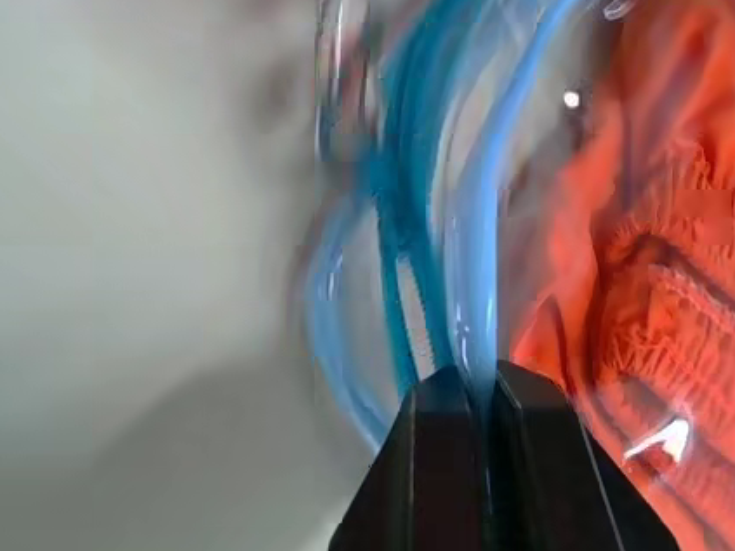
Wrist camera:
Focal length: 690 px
how far past the point at [456, 438] is the point at [247, 115], depth-wise
Report lengths in m. Number only. 0.043
How much further away from here is the point at [685, 266] than the point at [169, 181], in m? Number only. 0.027
What's the z-distance of the point at [702, 37] from the camera, in m? Number only. 0.145
Does the point at [723, 172] or the point at [525, 503] sit farther from the camera? point at [723, 172]
Estimate the distance that separates the point at [723, 172] and the point at [685, 266]. Report lengths in m. Number only. 0.025
